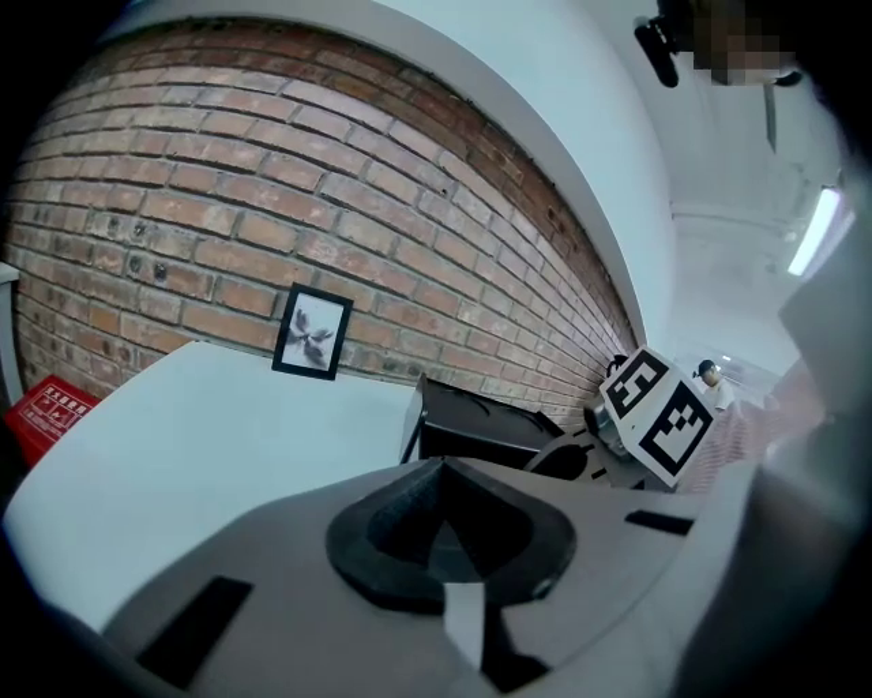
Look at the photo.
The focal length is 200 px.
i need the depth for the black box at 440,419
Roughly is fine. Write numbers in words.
twenty-two centimetres

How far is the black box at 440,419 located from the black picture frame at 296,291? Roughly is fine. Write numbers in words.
thirty-one centimetres

